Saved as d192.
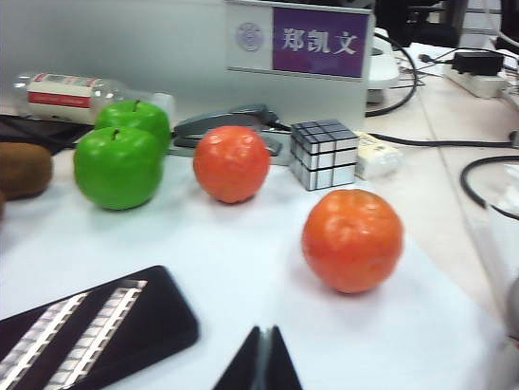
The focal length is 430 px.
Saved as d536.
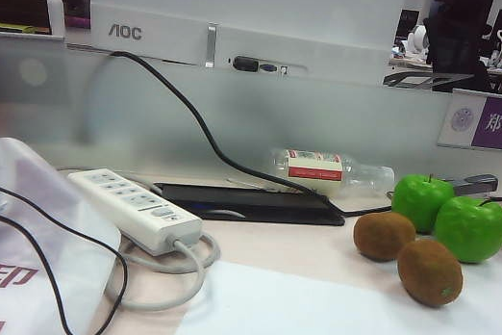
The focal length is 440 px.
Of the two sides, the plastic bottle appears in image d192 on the left.
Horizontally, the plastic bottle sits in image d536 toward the right.
